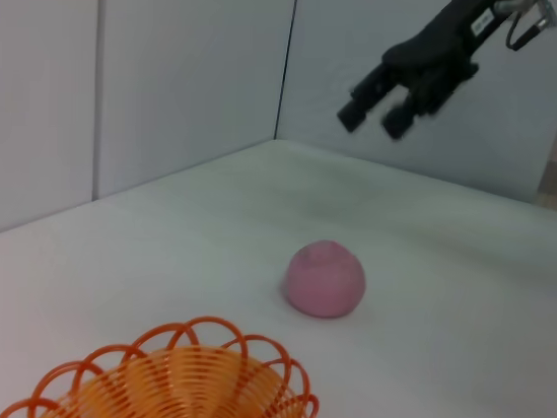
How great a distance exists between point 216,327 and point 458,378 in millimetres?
170

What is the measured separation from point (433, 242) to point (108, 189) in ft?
1.118

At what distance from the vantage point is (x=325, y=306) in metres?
0.463

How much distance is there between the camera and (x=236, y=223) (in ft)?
2.037

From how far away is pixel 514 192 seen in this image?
819 mm

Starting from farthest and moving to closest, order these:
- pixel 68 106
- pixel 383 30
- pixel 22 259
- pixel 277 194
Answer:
pixel 383 30
pixel 277 194
pixel 68 106
pixel 22 259

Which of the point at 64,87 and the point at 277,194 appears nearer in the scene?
the point at 64,87

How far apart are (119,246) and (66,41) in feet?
0.599

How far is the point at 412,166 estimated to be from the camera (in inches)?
34.13

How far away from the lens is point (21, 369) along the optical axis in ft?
1.229

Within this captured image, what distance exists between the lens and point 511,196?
2.699 ft

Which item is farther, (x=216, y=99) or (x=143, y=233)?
(x=216, y=99)

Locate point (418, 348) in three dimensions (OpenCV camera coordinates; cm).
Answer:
(10.2, 10.1, 45.0)

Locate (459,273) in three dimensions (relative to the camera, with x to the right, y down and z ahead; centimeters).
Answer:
(16.8, 6.0, 57.7)

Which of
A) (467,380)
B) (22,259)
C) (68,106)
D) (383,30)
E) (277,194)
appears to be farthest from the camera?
(383,30)

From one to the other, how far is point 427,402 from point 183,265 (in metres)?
0.230

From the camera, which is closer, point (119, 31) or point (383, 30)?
point (119, 31)

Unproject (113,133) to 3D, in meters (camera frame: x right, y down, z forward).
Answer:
(-0.165, -0.076, 0.622)

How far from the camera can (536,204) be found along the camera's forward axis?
810 mm

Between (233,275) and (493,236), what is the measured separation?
317 millimetres

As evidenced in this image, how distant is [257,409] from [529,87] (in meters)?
0.607

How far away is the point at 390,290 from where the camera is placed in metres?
0.527

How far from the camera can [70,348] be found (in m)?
0.399
